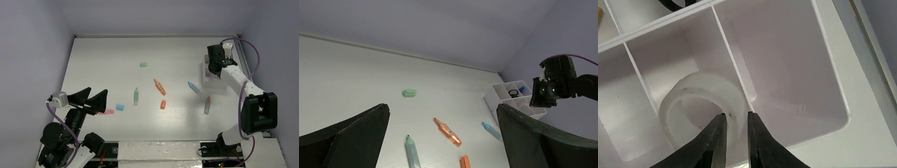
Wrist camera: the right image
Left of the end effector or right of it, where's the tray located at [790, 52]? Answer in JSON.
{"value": "right"}
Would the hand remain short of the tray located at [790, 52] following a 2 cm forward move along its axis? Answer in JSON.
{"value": true}
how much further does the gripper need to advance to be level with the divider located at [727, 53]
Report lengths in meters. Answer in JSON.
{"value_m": 0.038}
